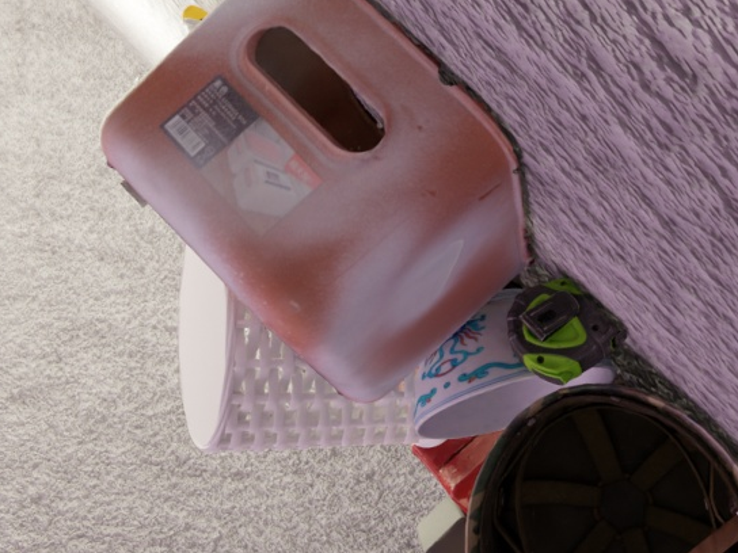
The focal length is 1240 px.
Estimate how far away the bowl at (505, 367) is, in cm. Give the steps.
Opposite edges: (413, 430), (613, 315)
Physical size ≈ 16.0 cm
Apparent size = √((613 − 413)² + (430 − 315)²) = 231 px
Distance = focal length × physical size / apparent size = 1240 × 16.0 / 231 = 85.9 cm
